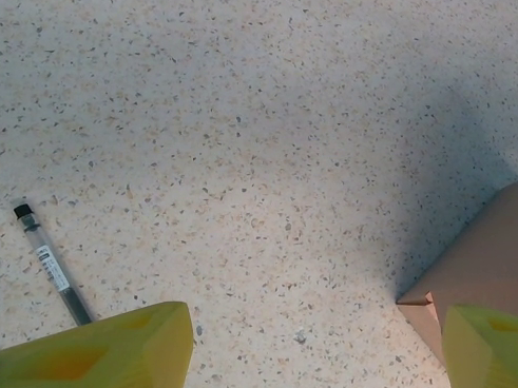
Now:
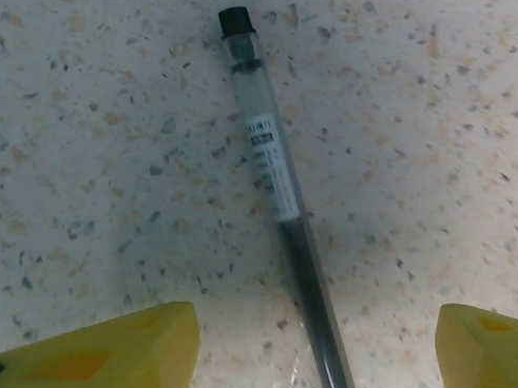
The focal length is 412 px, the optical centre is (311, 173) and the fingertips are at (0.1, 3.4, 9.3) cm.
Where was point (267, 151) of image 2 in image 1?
[47, 261]
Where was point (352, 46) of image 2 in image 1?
[87, 205]
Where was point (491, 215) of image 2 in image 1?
[180, 261]
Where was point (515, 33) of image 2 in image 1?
[171, 176]
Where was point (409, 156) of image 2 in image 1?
[128, 245]
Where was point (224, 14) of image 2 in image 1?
[16, 209]
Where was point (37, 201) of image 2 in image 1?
out of view
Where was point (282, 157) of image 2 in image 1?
[55, 262]
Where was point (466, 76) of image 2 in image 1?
[150, 202]
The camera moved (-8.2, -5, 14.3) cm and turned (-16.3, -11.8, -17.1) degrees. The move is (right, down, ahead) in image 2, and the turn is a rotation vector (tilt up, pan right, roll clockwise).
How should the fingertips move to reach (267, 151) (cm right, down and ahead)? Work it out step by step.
Same point in image 1: (47, 261)
Lens distortion: small
Corrected for the turn = (47, 261) rotated by (16.3, 11.8, 17.1) degrees = (157, 79)
Disparity in x = 157 − 267 = -110 px
Pixels from centre = 157 − 311 = -154 px
Depth = (focal length × move right − pixels from centre × move ahead) ÷ disparity = (412 × (-8.2) − (-154) × 14.3) ÷ (-110) = (-3378.4 − (-2202.2)) ÷ (-110) = -1176.2 ÷ (-110) = 10.7 cm
Right of the camera = (x − centre x) × depth ÷ focal length = (267 − 311) × 10.7 ÷ 412 = -1.1 cm
Down from the camera = (y − centre y) × depth ÷ focal length = (151 − 173) × 10.7 ÷ 412 = -0.6 cm
From the fingertips = (right, down, depth) − fingertips = (-1.1, -0.6, 10.7) − (0.1, 3.4, 9.3) = (-1.2, -4.0, 1.4) cm
Between the fingers? no
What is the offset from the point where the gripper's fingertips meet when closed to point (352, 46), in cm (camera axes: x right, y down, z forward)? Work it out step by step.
Same point in image 1: (87, 205)
Lens distortion: small
Corrected for the turn = (87, 205) rotated by (16.3, 11.8, 17.1) degrees = (198, 37)
Disparity in x = 198 − 352 = -154 px
Pixels from centre = 198 − 311 = -113 px
Depth = (focal length × move right − pixels from centre × move ahead) ÷ disparity = (412 × (-8.2) − (-113) × 14.3) ÷ (-154) = (-3378.4 − (-1615.9)) ÷ (-154) = -1762.5 ÷ (-154) = 11.4 cm
Right of the camera = (x − centre x) × depth ÷ focal length = (352 − 311) × 11.4 ÷ 412 = 1.1 cm
Down from the camera = (y − centre y) × depth ÷ focal length = (46 − 173) × 11.4 ÷ 412 = -3.5 cm
From the fingertips = (right, down, depth) − fingertips = (1.1, -3.5, 11.4) − (0.1, 3.4, 9.3) = (1.0, -6.9, 2.1) cm
Between the fingers? no
